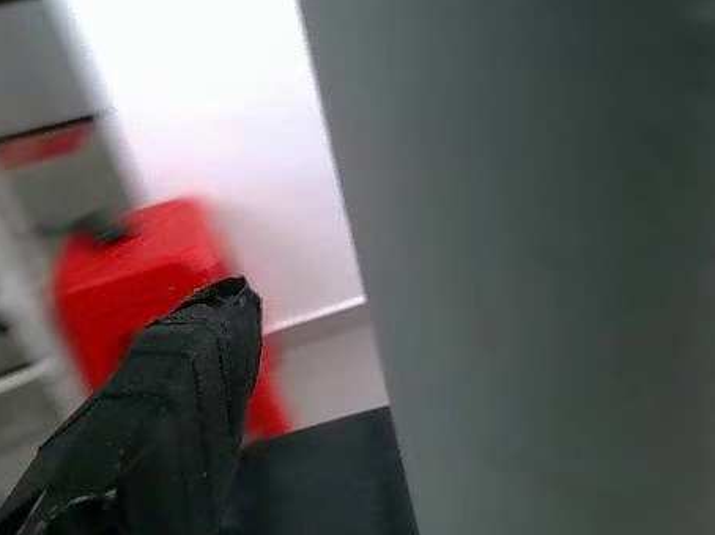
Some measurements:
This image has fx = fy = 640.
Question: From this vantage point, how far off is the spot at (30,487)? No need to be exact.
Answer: 7 centimetres

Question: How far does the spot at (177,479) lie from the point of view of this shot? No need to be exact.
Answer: 7 centimetres

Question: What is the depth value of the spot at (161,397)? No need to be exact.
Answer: 7 centimetres

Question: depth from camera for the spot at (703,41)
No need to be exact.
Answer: 5 centimetres

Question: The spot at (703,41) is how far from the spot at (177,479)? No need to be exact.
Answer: 7 centimetres

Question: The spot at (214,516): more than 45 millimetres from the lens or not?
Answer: yes

